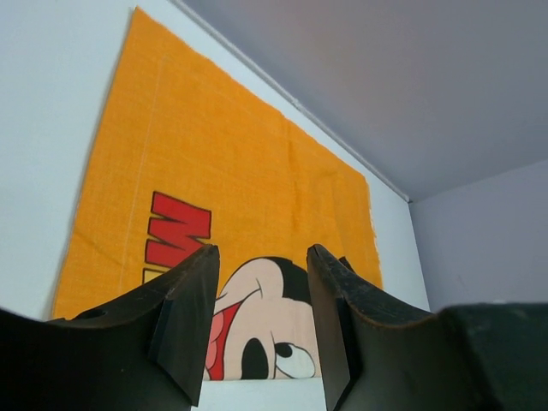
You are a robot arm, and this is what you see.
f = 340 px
To grasp the cloth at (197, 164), the jaws have to slide left.
Seen from the camera, the cloth lies at a depth of 40 centimeters.
